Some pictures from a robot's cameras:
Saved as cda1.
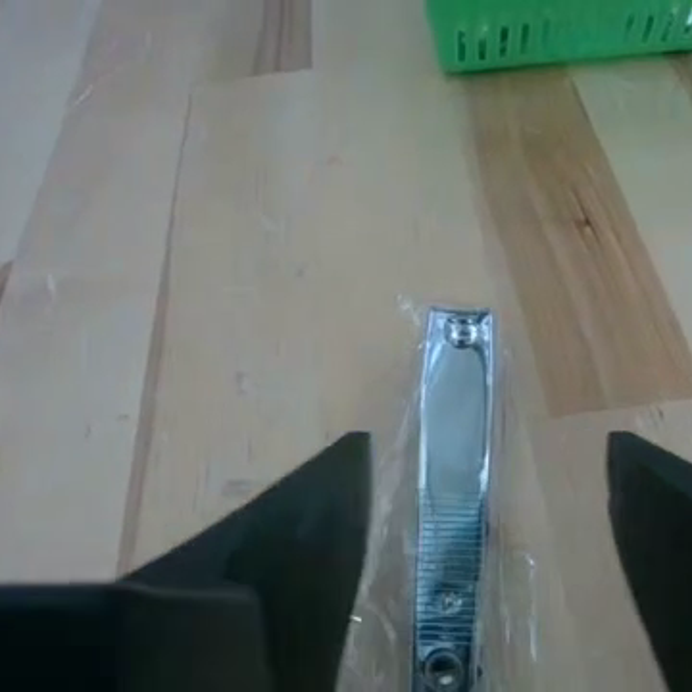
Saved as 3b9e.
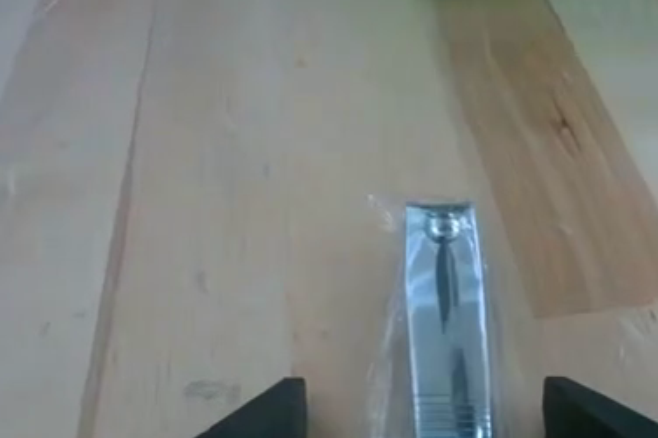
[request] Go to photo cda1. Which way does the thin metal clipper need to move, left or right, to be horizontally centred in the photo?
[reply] left
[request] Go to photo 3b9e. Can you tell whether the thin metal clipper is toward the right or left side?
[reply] right
